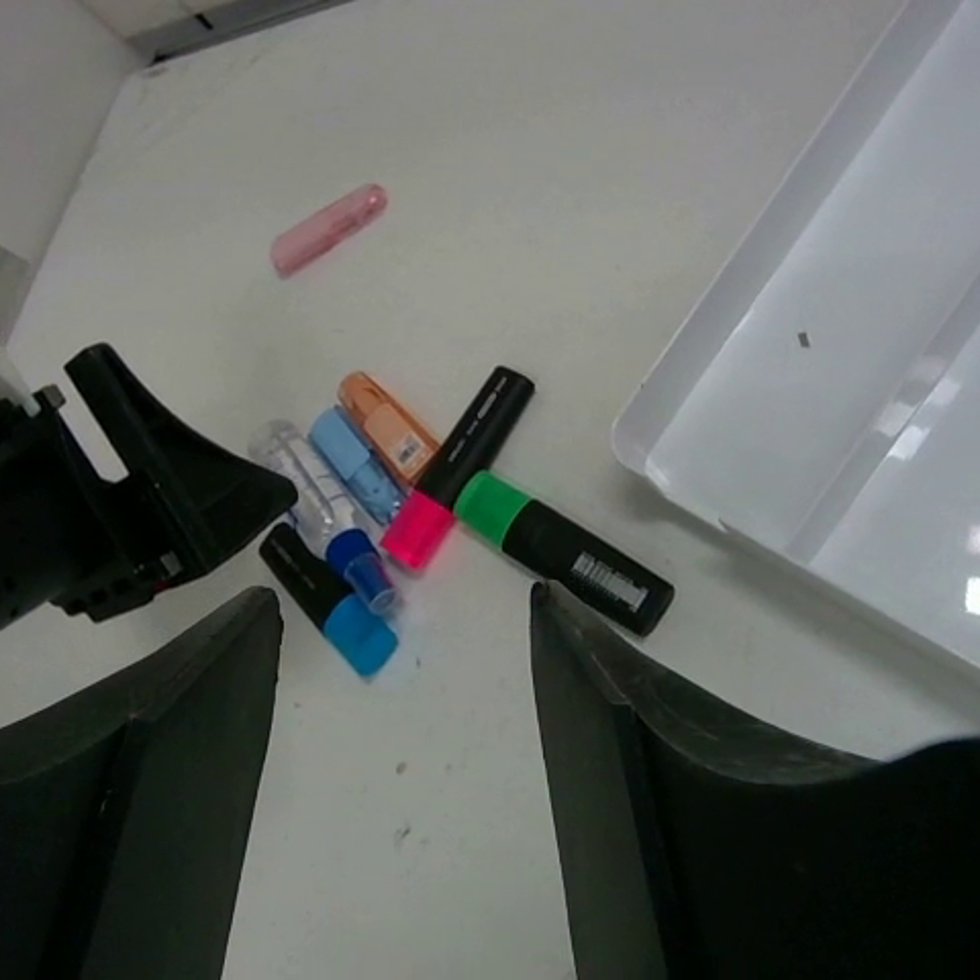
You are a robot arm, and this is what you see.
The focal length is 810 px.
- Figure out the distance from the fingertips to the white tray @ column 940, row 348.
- I'd put it at 24.7 cm.
